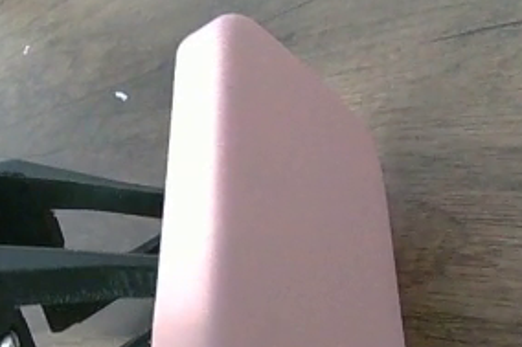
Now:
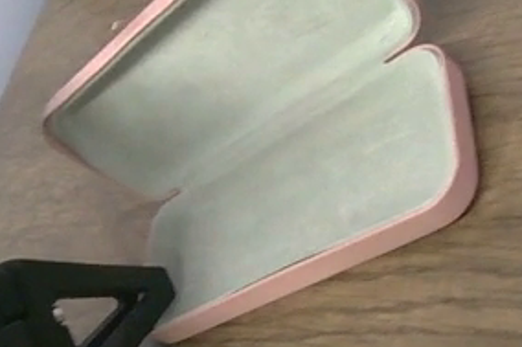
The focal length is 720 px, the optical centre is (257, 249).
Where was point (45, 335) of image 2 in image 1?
moved
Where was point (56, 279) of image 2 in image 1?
moved
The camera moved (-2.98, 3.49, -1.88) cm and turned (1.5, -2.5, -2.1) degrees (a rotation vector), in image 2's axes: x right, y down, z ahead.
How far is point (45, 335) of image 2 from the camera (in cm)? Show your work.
Same point in image 1: it moved, so can't triangulate
Estimated depth ≈ 25.4 cm
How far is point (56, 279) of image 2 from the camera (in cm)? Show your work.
Same point in image 1: it moved, so can't triangulate
Estimated depth ≈ 26.7 cm
